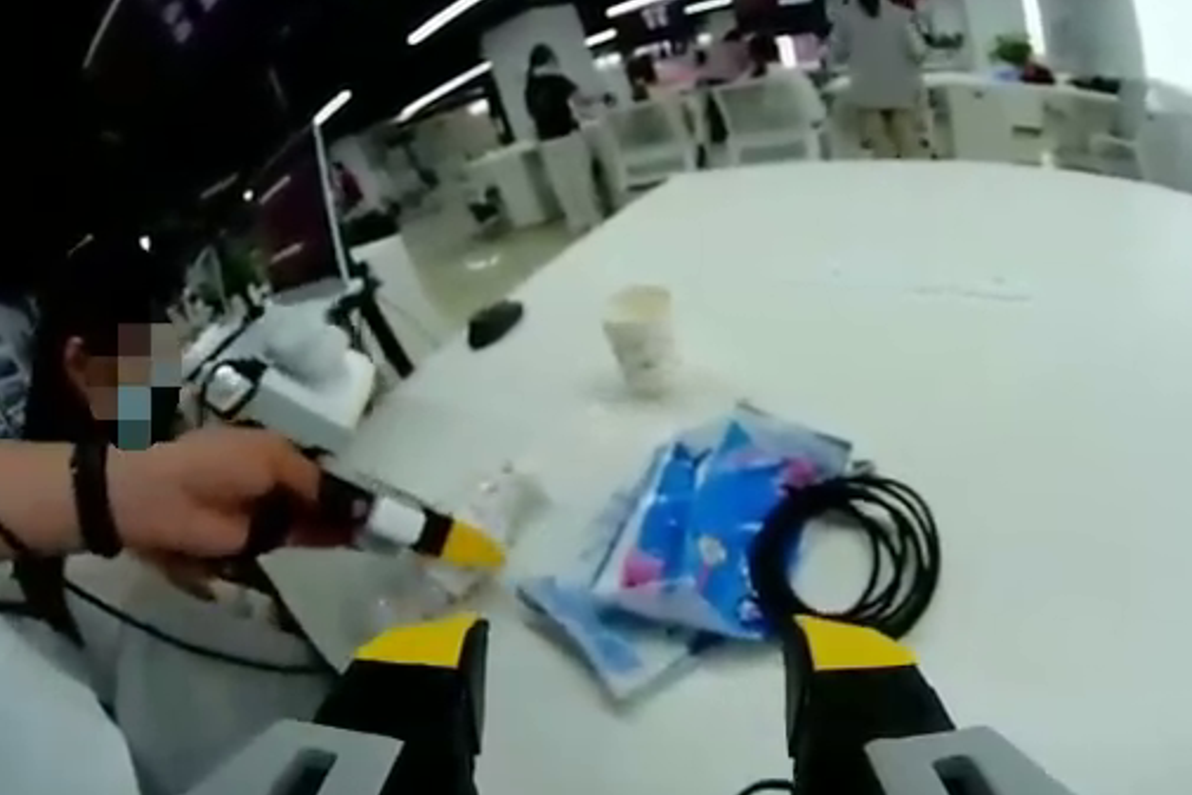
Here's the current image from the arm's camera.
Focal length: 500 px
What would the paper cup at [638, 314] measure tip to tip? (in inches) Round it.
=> 4 inches
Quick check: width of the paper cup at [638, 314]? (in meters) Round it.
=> 0.05 meters
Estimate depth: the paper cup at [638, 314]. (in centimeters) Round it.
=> 43 centimeters
